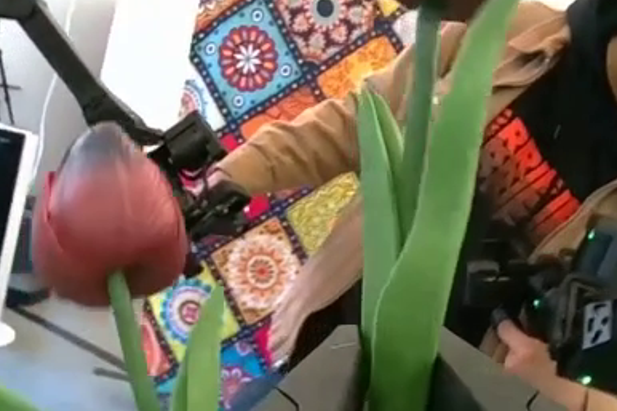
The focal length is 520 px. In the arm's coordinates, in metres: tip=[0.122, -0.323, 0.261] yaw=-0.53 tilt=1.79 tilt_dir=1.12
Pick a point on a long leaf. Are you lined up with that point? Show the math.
Long leaf: pixel (414, 293)
Going straight down, the gripper lands at: (391, 349)
Gap right in the picture ≈ -0.003 m
Gap up in the picture ≈ -0.015 m, ignoring height (the point only appears above the landing spot because of the viewpoint)
Picture right, in the arm's axes = (cos(yaw), sin(yaw)) = (cos(-0.53), sin(-0.53)) = (0.863, -0.506)
Picture up, in the arm's axes = (-sin(yaw), cos(yaw)) = (0.506, 0.863)
Move = gap right × picture right + gap up × picture up = -0.003 × (0.863, -0.506) + (-0.015) × (0.506, 0.863) = (-0.010, -0.011) m
Goal = tip + move = (0.122, -0.323) + (-0.010, -0.011) = (0.112, -0.334) m
Length of the move = √((-0.010)² + (-0.011)²) = 0.015 m
Lined up (within 0.02 m)? 0.015 < 0.02, so yes
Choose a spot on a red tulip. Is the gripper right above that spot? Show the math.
Red tulip: pixel (95, 191)
Going straight down, the gripper lands at: (391, 349)
Gap right in the picture ≈ -0.077 m
Gap up in the picture ≈ 0.016 m
Picture right, in the arm's axes = (cos(yaw), sin(yaw)) = (cos(-0.53), sin(-0.53)) = (0.863, -0.506)
Picture up, in the arm's axes = (-sin(yaw), cos(yaw)) = (0.506, 0.863)
Move = gap right × picture right + gap up × picture up = -0.077 × (0.863, -0.506) + 0.016 × (0.506, 0.863) = (-0.058, 0.053) m
Goal = tip + move = (0.122, -0.323) + (-0.058, 0.053) = (0.064, -0.270) m
Length of the move = √((-0.058)² + 0.053²) = 0.079 m
Lined up (within 0.02 m)? 0.079 ≥ 0.02, so no
